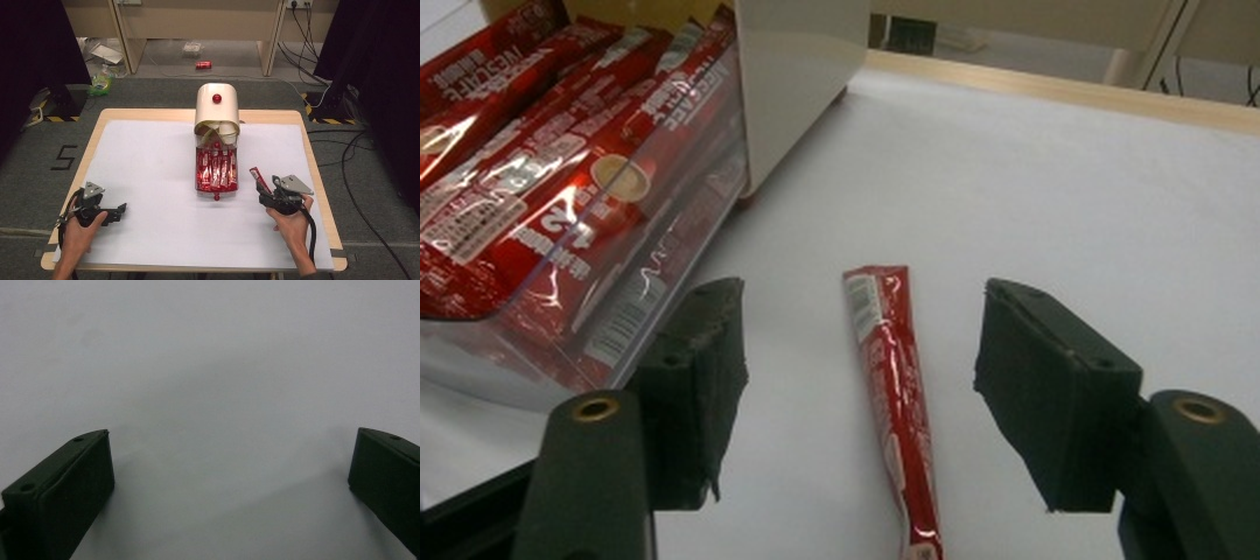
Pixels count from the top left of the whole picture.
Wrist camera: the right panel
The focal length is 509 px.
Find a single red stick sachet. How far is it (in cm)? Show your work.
Pixel: (895, 409)
Opposite edges: (875, 417), (925, 410)
Span in the image = √((925 - 875)² + (417 - 410)²) = 50 px
Actual span ≈ 1.5 cm
Distance from the camera = focal length · actual span / span in the image = 509 · 1.5 / 50 = 15.3 cm
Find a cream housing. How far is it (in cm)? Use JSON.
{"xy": [801, 59], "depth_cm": 22.7}
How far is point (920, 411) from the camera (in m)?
0.147
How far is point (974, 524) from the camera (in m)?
0.142
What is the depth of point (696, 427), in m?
0.075
